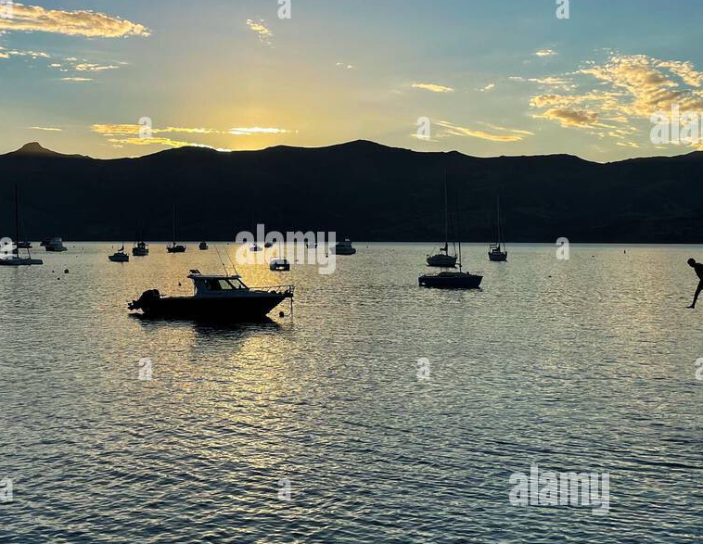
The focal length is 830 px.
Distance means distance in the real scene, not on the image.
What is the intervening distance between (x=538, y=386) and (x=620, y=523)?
75.7 ft

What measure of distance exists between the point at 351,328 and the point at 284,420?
41.5m

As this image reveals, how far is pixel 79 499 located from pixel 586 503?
15212 mm

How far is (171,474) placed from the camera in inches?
1086

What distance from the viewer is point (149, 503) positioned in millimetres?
24332

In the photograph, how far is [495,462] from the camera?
29.8 metres

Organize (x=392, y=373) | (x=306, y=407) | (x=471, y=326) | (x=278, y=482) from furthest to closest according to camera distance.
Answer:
1. (x=471, y=326)
2. (x=392, y=373)
3. (x=306, y=407)
4. (x=278, y=482)

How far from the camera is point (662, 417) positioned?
3768 cm

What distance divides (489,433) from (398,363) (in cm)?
2058

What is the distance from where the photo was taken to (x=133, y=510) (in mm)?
23693

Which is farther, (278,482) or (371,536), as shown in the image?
(278,482)

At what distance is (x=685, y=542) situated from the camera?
21651 millimetres

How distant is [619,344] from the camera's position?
65919 millimetres

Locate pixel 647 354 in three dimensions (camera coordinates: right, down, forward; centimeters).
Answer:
(2044, 578, 5938)

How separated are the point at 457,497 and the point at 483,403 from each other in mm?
15980

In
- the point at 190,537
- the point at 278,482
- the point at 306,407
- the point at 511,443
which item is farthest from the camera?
the point at 306,407

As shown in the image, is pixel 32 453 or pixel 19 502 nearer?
pixel 19 502

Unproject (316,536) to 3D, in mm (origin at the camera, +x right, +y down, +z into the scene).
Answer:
(-933, 7033, 21916)

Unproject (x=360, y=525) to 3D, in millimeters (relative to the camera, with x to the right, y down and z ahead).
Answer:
(229, 7001, 22872)

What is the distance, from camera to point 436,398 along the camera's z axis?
42.4m

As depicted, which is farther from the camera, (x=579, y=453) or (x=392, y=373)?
(x=392, y=373)

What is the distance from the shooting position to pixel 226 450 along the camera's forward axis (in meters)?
31.3

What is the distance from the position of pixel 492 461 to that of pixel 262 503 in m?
9.38
